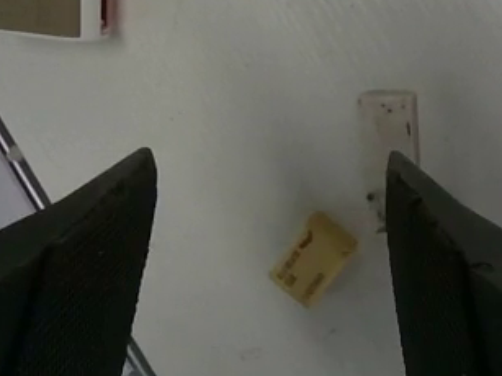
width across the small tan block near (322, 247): 0.02 metres.
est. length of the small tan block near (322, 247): 0.03 metres.
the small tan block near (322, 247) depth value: 0.25 metres.
